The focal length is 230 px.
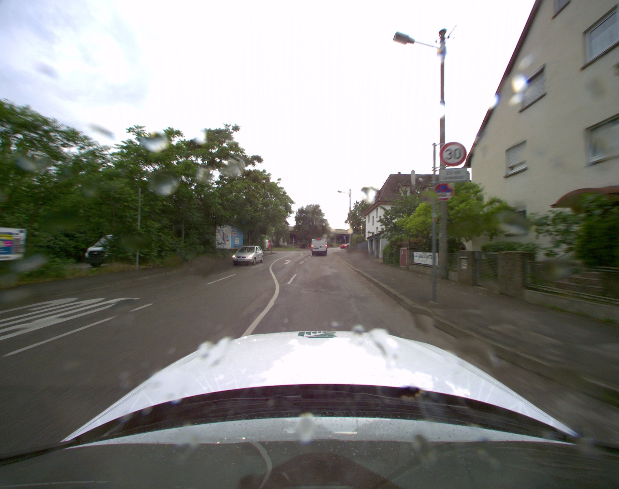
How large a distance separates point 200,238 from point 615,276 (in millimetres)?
20578

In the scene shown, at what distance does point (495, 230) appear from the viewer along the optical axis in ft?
37.2

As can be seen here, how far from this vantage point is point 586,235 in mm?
4491

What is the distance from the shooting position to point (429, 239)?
12411mm

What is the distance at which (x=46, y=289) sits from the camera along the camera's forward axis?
7.05 m

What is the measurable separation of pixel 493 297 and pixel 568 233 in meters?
1.99

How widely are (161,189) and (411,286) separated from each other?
12.8 meters

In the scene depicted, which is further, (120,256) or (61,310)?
(120,256)

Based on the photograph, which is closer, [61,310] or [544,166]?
[61,310]

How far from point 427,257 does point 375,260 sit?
9.96 m

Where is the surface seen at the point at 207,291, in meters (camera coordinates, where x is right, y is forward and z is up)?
(-3.50, 7.66, -1.59)

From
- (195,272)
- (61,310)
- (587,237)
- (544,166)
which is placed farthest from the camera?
(195,272)

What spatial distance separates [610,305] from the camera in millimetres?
4064

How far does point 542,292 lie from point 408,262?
7.90 metres

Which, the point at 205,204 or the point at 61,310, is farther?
the point at 205,204

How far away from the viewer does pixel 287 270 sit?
536 inches

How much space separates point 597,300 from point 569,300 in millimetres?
379

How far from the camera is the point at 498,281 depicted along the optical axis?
6407 millimetres

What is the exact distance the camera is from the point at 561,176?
8430mm

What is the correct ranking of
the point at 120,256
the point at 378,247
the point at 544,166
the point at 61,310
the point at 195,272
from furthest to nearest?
the point at 378,247 → the point at 195,272 → the point at 120,256 → the point at 544,166 → the point at 61,310

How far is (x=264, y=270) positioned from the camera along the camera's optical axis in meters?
14.0

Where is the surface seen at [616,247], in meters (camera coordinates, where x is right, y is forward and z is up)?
(5.22, 3.99, -0.08)

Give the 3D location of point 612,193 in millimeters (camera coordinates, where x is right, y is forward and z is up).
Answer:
(8190, 6351, 1346)
